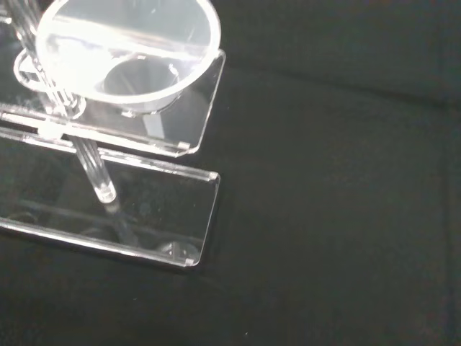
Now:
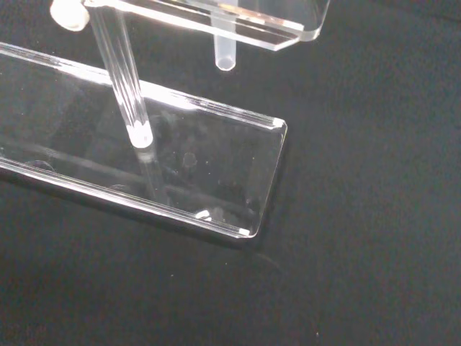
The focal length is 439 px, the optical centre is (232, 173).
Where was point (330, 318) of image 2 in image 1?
[256, 321]
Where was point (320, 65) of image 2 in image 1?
[244, 127]
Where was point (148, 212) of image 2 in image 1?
[114, 252]
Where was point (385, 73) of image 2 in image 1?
[293, 131]
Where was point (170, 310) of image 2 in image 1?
[134, 326]
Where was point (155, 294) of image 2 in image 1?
[122, 315]
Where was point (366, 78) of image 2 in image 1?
[279, 136]
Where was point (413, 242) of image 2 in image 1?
[316, 259]
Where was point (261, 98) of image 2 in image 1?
[200, 156]
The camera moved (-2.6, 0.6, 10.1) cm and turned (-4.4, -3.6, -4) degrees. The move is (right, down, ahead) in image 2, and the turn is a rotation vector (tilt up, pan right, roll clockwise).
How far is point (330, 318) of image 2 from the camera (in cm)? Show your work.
Match in image 1: (256, 321)
Lens distortion: small
Without the rotation = (256, 321) rotated by (4.4, 3.6, 4) degrees = (274, 287)
Disparity in x = 274 - 330 = -56 px
Pixels from centre = 274 - 232 = 42 px
Depth = (focal length * move right - pixels from centre * move ahead) / disparity = (439 * (-2.6) - 42 * 10.1) / (-56) = (-1141.4 - 424.2) / (-56) = -1565.6 / (-56) = 28.0 cm
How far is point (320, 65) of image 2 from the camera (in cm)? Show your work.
Match in image 1: (244, 127)
Lens distortion: small
Without the rotation = (244, 127) rotated by (4.4, 3.6, 4) degrees = (276, 94)
Disparity in x = 276 - 320 = -44 px
Pixels from centre = 276 - 232 = 44 px
Depth = (focal length * move right - pixels from centre * move ahead) / disparity = (439 * (-2.6) - 44 * 10.1) / (-44) = (-1141.4 - 444.4) / (-44) = -1585.8 / (-44) = 36.0 cm
